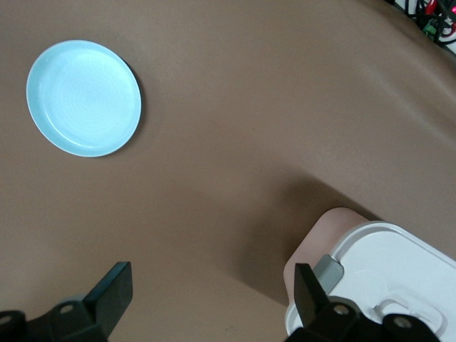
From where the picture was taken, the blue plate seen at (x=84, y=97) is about forty-six centimetres away.
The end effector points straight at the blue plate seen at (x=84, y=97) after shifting twenty-four centimetres to the left and seventeen centimetres up.
